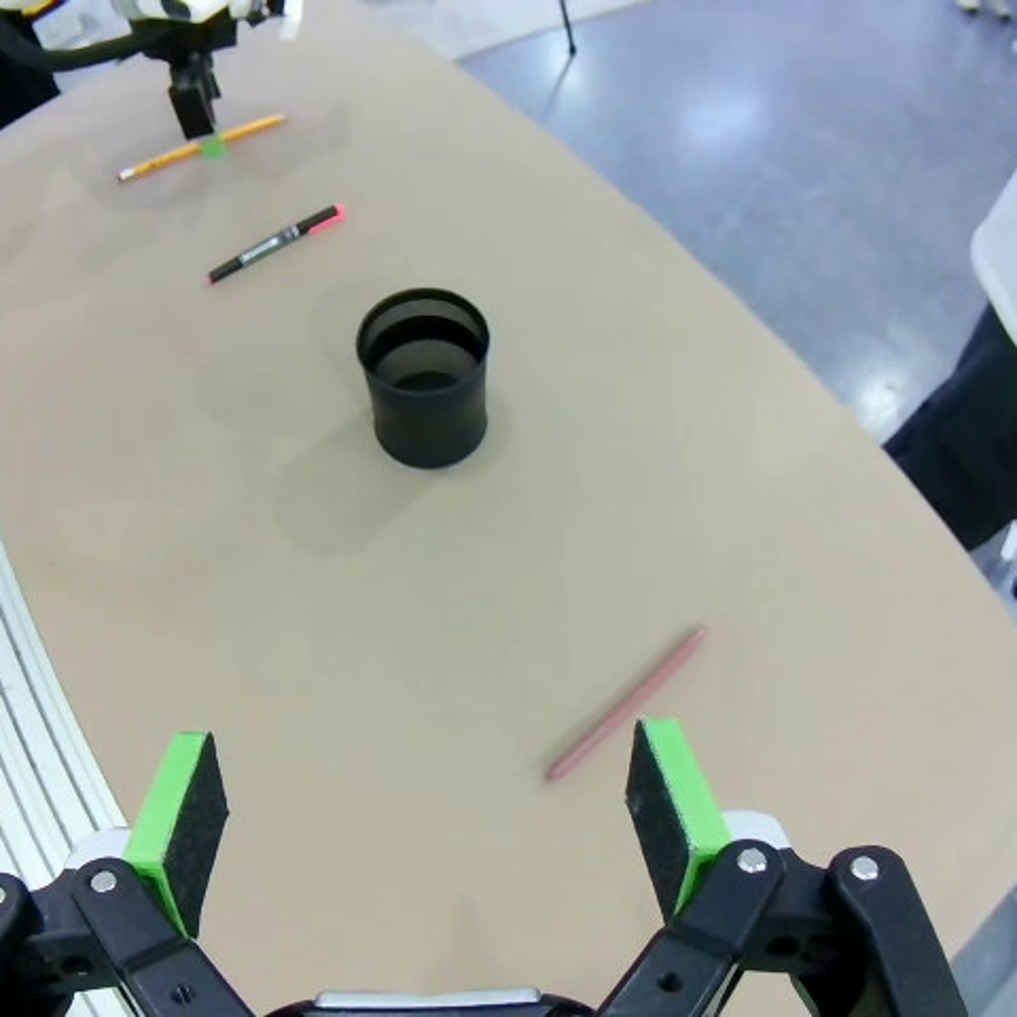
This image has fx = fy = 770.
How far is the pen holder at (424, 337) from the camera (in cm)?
52.8
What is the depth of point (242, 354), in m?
0.588
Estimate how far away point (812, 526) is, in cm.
49.9
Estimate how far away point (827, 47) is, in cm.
222.6
